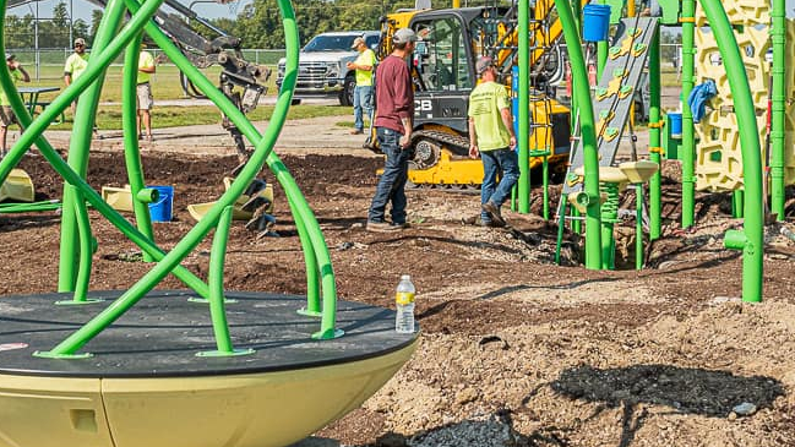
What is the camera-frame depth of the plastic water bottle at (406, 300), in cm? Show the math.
Opposite edges: (405, 274), (405, 334)
Real span across the line of sight ≈ 25.2 cm
Span in pixels = 334 - 274 = 60 px
Focal length ≈ 1450 px
Depth = focal length × real span / span in pixels = 1450 × 25.2 / 60 = 609.0 cm
